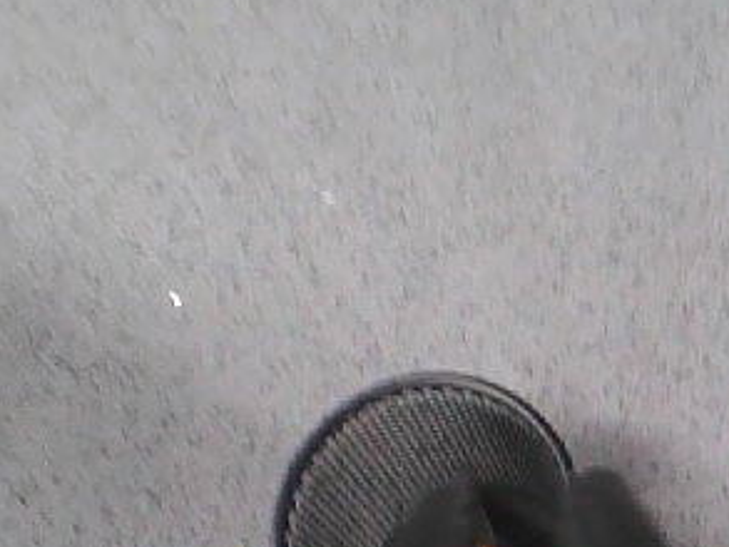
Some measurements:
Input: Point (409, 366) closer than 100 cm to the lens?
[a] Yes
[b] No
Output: a
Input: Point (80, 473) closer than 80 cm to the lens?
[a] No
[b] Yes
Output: b
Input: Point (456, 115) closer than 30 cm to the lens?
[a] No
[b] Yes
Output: a
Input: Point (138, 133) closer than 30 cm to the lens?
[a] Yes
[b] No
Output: b
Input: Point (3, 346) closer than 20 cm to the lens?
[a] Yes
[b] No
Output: b
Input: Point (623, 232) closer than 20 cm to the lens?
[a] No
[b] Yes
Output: a
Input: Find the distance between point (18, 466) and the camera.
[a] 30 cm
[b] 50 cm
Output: b
